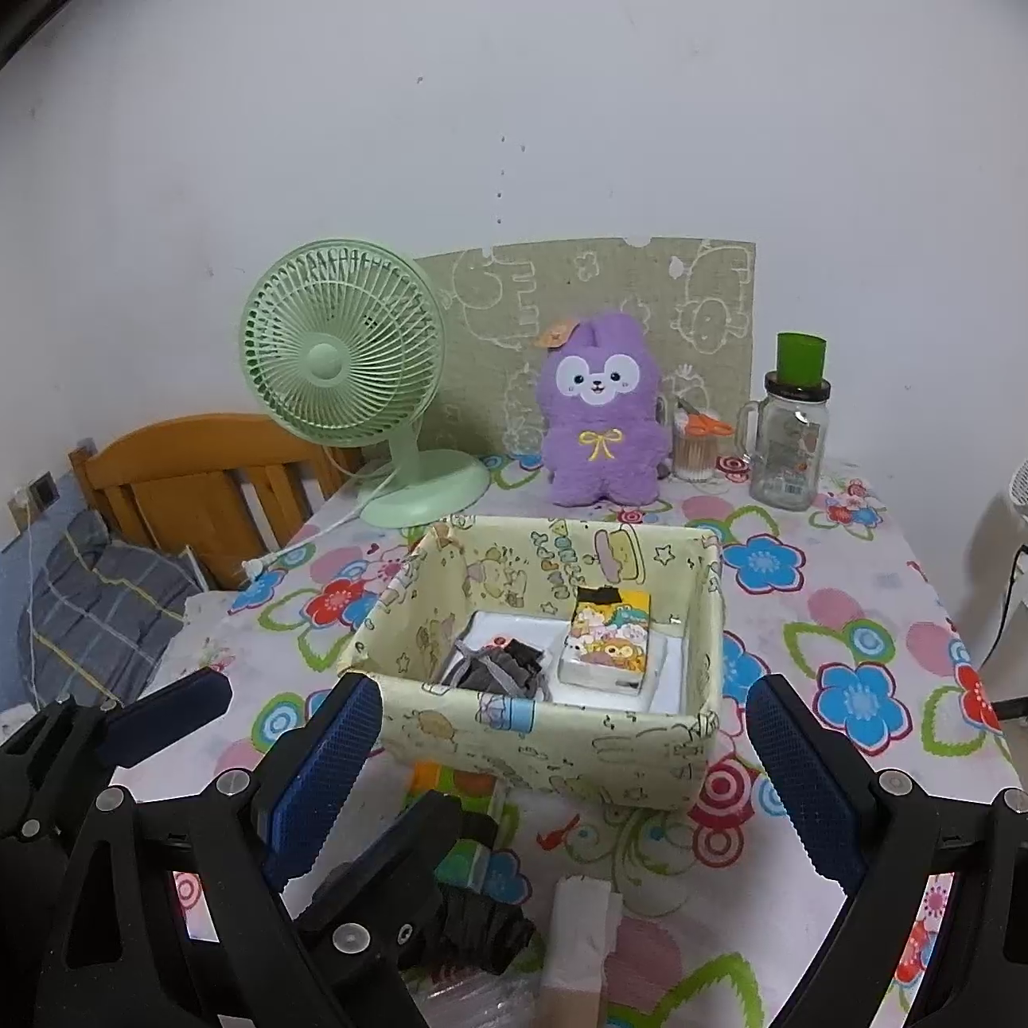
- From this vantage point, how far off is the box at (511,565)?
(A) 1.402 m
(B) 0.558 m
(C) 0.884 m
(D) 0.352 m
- D
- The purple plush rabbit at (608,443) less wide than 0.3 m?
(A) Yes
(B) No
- A
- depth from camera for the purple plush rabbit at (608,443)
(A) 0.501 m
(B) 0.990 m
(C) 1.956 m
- A
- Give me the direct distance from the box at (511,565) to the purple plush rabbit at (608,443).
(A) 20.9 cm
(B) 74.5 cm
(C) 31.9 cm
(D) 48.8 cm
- A
